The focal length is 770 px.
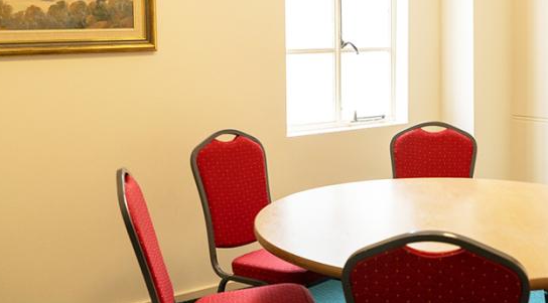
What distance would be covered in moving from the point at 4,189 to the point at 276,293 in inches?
59.7

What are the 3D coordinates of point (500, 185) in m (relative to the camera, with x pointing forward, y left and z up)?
(3.29, -0.98, -0.15)

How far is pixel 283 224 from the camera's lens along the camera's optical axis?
2743 mm

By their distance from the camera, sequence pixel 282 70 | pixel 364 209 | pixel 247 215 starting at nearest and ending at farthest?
pixel 364 209 → pixel 247 215 → pixel 282 70

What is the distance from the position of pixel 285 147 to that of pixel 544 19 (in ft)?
6.32

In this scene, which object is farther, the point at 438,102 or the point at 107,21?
the point at 438,102

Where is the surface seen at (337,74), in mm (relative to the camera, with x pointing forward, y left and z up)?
(4756, -399, 477)

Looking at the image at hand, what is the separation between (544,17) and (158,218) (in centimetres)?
275

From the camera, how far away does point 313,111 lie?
15.5 feet

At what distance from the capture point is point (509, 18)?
501 centimetres

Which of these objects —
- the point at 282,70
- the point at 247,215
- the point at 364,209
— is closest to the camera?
the point at 364,209

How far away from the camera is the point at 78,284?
12.8 ft

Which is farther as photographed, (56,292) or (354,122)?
(354,122)

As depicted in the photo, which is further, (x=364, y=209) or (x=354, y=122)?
(x=354, y=122)

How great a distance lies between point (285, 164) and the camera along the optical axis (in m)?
4.43

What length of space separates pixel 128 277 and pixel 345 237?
1.80 metres

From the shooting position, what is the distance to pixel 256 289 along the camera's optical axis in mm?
2948

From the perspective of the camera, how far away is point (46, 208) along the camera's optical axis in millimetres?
3772

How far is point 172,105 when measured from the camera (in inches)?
159

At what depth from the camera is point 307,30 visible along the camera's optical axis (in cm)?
466

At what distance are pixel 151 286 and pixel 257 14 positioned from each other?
7.18 feet

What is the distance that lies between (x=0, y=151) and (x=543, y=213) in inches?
94.8

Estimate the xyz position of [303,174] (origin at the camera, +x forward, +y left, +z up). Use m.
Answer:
(4.50, -0.18, -0.13)
